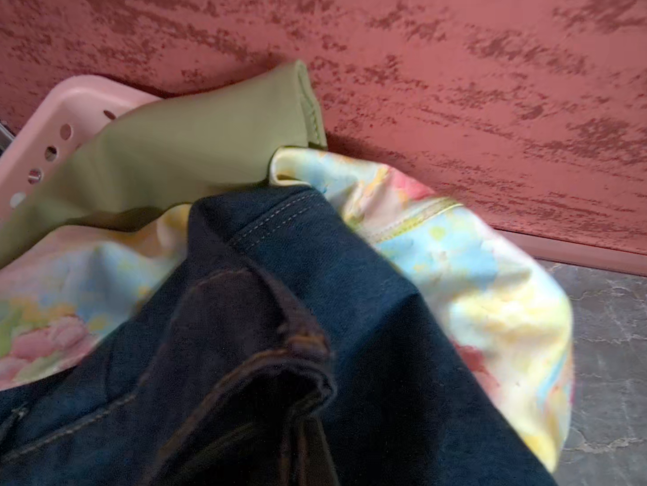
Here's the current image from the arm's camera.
In three-dimensional space, how far apart are the spot at pixel (x=316, y=78) and the spot at pixel (x=16, y=47)?
17.0 cm
Less than 33 cm between the lens and the spot at pixel (x=329, y=208)? Reply YES or NO.
YES
I need the actual distance from the spot at pixel (x=567, y=224) to the spot at pixel (x=421, y=11), not the on-screen one.
25.8 cm
